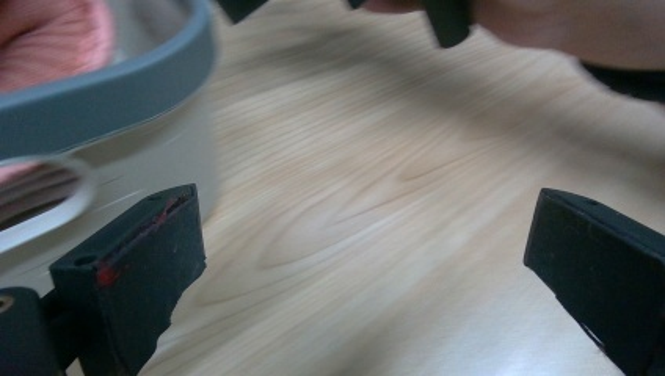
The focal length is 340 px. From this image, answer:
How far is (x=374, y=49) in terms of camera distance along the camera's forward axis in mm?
272

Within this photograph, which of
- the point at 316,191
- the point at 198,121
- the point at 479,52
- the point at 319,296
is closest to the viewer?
the point at 198,121

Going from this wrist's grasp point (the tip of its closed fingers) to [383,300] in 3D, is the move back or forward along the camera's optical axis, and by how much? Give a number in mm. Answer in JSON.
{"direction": "forward", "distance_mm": 34}

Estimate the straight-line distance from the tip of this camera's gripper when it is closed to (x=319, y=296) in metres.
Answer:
0.052

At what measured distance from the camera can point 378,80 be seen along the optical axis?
9.71 inches

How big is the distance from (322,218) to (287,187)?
0.026 meters

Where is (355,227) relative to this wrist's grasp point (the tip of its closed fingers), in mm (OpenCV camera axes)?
(2, 12, 54)

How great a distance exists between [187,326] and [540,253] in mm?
123

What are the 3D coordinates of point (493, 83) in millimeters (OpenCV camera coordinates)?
(126, -82, 266)

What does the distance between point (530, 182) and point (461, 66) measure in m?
0.119

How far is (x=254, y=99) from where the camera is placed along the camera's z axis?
0.216 metres

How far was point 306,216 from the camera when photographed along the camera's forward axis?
16.8cm

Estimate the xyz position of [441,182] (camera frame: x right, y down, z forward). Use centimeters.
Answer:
(6.2, -0.3, 19.4)

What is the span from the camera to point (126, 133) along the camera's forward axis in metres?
0.093

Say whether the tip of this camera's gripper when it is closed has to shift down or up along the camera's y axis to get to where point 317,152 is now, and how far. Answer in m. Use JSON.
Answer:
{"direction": "up", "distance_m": 0.028}

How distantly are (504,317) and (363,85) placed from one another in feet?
0.550

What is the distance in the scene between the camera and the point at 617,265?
6.5cm

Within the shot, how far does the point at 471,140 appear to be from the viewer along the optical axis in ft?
0.724

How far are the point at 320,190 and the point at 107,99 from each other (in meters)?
0.112

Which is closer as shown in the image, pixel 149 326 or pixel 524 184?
pixel 149 326

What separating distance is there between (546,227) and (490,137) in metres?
0.160

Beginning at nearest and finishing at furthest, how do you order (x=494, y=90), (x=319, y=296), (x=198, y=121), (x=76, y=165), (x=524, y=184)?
(x=76, y=165)
(x=198, y=121)
(x=319, y=296)
(x=524, y=184)
(x=494, y=90)

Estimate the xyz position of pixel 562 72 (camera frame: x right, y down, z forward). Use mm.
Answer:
(198, -100, 291)

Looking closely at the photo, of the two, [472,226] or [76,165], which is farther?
[472,226]

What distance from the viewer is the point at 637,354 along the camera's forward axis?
63 millimetres

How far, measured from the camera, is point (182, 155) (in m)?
0.117

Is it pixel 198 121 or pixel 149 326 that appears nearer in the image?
pixel 149 326
